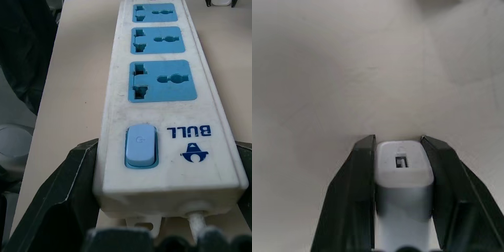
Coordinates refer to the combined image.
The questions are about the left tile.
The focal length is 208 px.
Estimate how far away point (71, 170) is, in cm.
6.7
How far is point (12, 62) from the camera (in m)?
0.837
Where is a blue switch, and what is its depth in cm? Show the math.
Location: (140, 145)
Edges: (125, 145), (157, 145)
Size in pixels = 157 - 125 = 32 px
Real size ~ 1.2 cm
Distance from the camera = focal length * real size / size in pixels = 208 * 1.2 / 32 = 7.8 cm
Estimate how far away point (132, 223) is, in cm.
8.5
